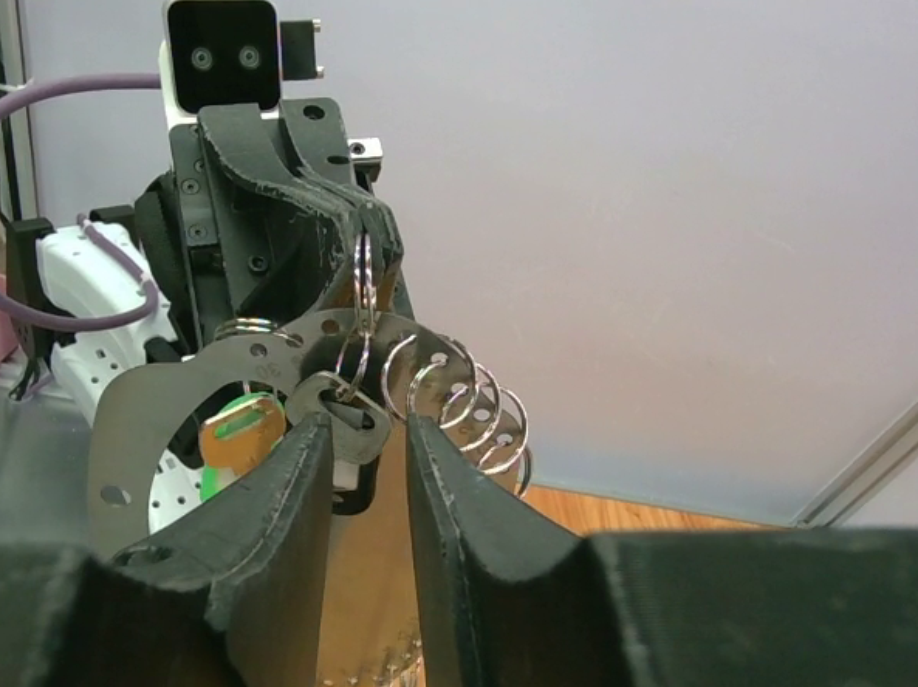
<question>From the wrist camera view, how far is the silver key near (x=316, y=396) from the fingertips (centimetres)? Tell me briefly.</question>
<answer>The straight-line distance between the gripper tips and the silver key near (x=316, y=396) is 1.5 centimetres.</answer>
